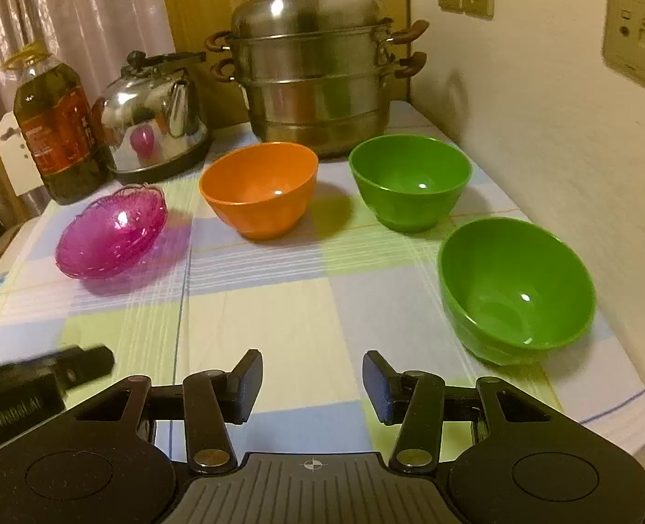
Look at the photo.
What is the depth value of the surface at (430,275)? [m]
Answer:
Approx. 0.366 m.
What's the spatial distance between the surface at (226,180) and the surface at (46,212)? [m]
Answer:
Approx. 0.480 m.
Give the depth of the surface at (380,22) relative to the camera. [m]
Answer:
Approx. 0.435 m.
